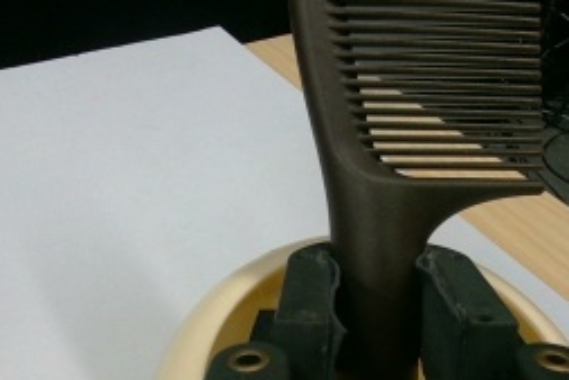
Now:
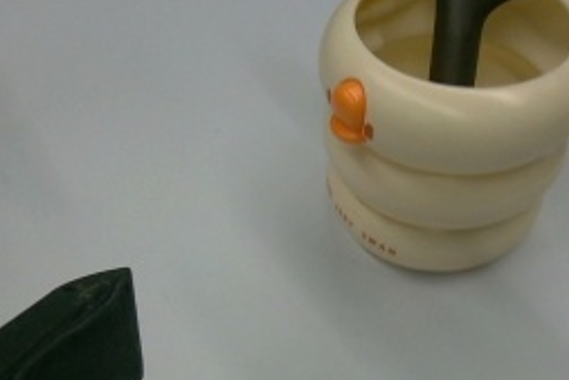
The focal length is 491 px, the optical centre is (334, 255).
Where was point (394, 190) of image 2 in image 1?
out of view
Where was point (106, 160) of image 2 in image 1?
out of view
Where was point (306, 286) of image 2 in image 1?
out of view
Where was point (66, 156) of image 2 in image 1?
out of view
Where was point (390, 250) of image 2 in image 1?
out of view
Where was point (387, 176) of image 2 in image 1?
out of view
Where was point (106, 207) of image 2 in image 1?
out of view
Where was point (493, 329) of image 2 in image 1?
out of view
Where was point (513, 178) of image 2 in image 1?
out of view
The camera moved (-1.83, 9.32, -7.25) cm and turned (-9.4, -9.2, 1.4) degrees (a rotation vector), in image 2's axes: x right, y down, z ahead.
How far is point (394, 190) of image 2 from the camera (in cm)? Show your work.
Match in image 1: out of view, so can't triangulate
Estimated depth ≈ 18.5 cm
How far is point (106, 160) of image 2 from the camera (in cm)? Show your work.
Match in image 1: out of view, so can't triangulate
Estimated depth ≈ 27.9 cm
